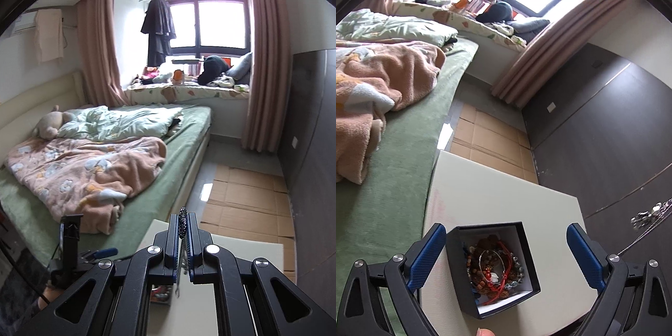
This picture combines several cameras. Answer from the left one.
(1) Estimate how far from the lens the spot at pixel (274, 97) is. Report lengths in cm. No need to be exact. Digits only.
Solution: 118
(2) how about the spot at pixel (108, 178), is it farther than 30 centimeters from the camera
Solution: Yep
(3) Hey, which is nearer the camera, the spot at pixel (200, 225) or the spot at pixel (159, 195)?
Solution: spot at pixel (159, 195)
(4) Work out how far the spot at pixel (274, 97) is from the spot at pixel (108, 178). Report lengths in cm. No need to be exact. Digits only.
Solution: 155
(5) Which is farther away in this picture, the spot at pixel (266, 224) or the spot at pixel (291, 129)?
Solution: spot at pixel (291, 129)
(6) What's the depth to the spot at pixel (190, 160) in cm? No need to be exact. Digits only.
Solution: 94
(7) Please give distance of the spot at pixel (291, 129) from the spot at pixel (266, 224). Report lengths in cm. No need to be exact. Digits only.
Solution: 93
